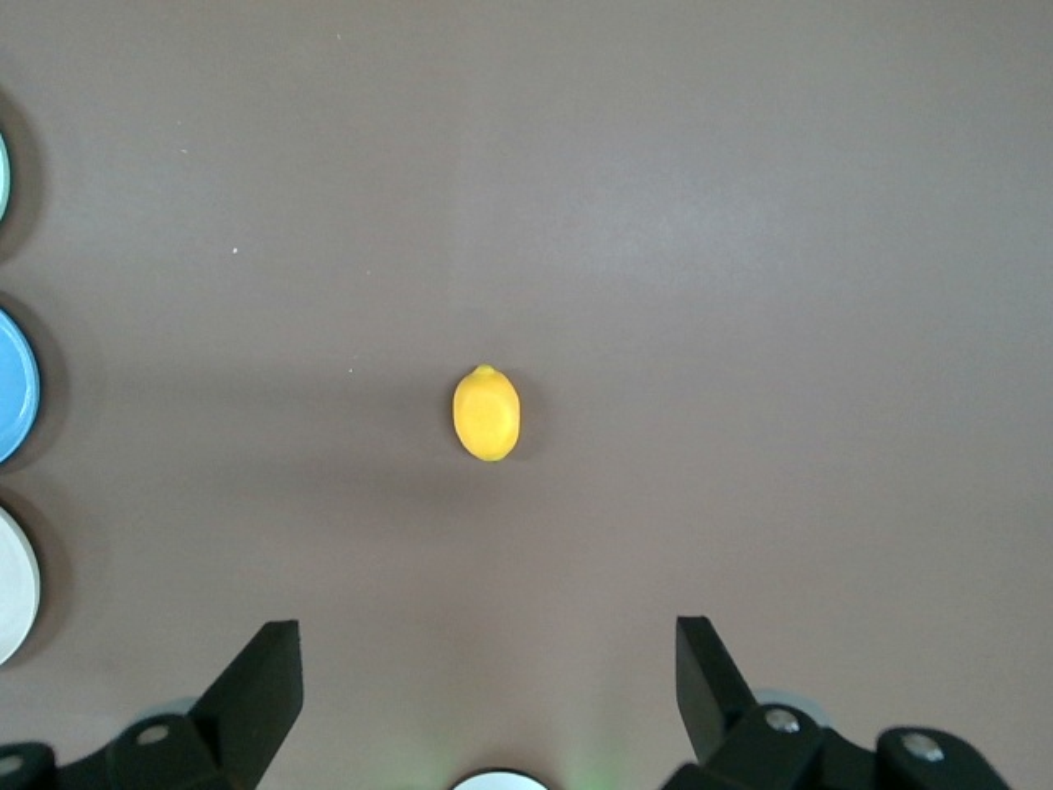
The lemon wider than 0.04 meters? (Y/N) Y
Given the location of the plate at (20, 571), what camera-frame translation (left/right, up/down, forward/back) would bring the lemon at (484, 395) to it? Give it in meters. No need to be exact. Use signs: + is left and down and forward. 0.48, 0.18, 0.06
